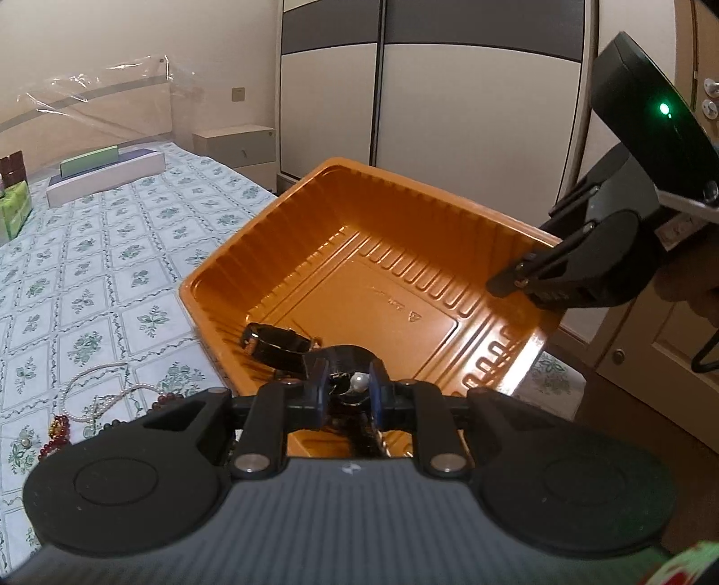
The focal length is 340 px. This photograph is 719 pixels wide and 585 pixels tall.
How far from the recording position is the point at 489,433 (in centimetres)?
7.0

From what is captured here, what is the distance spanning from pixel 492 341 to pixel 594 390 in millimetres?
1004

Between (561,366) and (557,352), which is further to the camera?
(557,352)

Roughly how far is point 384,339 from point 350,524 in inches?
8.57

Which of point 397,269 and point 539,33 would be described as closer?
point 397,269

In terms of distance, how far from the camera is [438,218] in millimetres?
259

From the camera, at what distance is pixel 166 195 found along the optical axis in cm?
62.6

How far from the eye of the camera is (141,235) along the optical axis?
0.478m

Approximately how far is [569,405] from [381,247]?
9.19 inches

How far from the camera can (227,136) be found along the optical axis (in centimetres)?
155.8

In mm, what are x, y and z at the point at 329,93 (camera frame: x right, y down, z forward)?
(-109, -982, 1520)

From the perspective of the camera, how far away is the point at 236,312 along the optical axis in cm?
31.4

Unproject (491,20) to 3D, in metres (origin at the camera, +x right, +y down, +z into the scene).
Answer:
(0.479, -0.895, 0.790)

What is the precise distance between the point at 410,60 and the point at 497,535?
4.751 ft

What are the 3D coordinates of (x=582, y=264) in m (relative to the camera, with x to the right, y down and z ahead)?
(0.106, -0.009, 0.126)

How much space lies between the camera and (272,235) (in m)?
0.319

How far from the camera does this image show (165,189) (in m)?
0.658

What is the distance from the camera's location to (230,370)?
21.0 centimetres

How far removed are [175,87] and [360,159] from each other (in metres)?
1.138

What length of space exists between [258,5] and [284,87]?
0.617 metres

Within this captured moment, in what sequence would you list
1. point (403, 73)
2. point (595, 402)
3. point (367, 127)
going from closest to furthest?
1. point (595, 402)
2. point (403, 73)
3. point (367, 127)

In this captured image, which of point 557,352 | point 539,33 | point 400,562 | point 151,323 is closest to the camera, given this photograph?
point 400,562

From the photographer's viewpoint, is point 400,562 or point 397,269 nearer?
point 400,562
